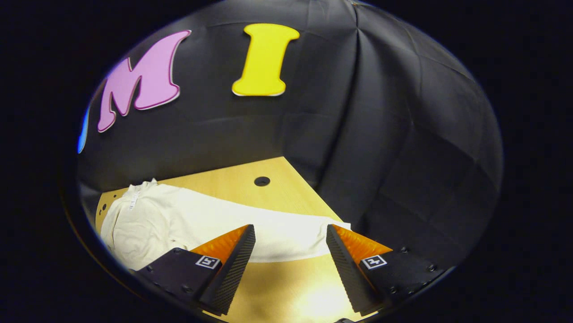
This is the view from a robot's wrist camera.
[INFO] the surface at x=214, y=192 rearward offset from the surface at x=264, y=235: 4.6in.
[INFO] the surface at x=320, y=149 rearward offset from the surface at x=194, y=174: 6.9in.
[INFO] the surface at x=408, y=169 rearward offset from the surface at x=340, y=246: 12.8in.
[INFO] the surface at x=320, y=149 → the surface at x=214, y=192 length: 19.2in.
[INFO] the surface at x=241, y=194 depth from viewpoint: 15.7in.
